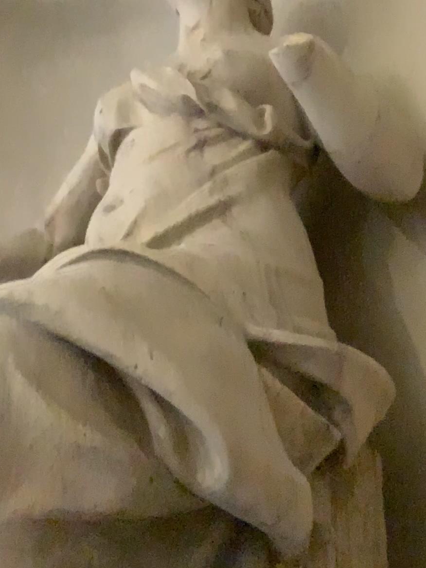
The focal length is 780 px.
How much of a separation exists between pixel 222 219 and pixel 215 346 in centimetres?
51

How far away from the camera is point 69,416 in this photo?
44.9 inches

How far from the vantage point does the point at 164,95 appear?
2084 mm

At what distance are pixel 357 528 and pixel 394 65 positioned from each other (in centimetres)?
148

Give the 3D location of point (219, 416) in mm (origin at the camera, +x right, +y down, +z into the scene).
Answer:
(9, 196, 1181)

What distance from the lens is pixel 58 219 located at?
2.45 m

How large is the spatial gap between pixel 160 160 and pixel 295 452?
87cm

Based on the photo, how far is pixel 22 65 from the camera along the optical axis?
363 cm

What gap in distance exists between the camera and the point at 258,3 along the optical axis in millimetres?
2570

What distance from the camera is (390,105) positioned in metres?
1.97

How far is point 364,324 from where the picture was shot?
2.21 m

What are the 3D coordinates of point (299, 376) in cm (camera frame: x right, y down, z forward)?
(16, 17, 144)

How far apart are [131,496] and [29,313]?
310mm

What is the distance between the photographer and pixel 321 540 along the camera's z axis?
153 cm

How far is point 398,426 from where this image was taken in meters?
2.01

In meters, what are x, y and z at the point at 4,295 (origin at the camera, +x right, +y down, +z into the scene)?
(-0.33, 0.02, 1.24)

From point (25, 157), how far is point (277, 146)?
164cm
